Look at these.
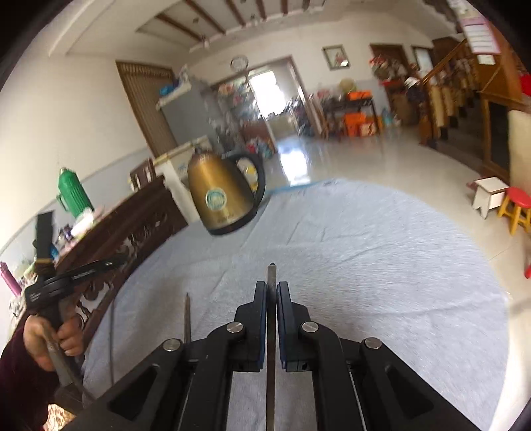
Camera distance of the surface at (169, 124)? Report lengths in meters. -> Somewhere near 2.44 m.
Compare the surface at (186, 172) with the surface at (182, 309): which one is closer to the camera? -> It looks like the surface at (182, 309) is nearer.
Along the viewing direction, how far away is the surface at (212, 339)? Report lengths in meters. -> 0.07 m from the camera.
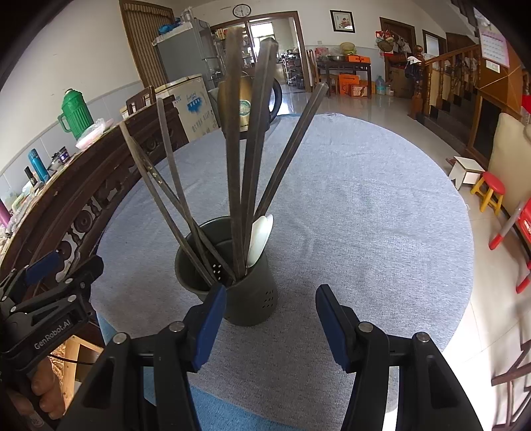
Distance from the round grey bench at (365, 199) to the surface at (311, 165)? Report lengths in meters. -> Straight line: 0.15 m.
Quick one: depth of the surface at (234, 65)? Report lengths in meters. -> It's 0.05 m away.
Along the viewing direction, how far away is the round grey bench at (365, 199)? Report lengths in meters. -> The round grey bench at (365, 199) sits about 0.32 m away.
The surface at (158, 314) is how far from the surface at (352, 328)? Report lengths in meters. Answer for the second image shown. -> About 0.27 m, straight-line.
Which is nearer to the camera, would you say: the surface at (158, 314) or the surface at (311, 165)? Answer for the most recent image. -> It's the surface at (158, 314).
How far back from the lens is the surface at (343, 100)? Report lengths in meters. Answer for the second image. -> I'd estimate 2.85 m.
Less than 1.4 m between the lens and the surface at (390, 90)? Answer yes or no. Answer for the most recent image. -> No
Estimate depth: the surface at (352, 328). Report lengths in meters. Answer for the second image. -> It's 0.07 m away.
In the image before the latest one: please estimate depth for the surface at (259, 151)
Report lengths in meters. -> It's about 3.94 m away.
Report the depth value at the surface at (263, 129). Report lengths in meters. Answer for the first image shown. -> Roughly 4.02 m.
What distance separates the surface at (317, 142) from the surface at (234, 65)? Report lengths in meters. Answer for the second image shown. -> About 0.50 m, straight-line.
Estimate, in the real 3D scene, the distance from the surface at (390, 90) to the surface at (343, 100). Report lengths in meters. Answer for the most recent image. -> roughly 1.63 m
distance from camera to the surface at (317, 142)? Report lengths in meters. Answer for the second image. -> 0.49 m or so.
